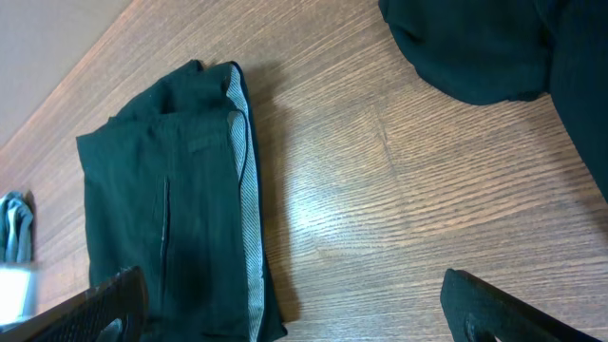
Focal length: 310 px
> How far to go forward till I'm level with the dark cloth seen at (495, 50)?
Estimated 11.1 cm.
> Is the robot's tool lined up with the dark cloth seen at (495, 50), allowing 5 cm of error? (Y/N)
N
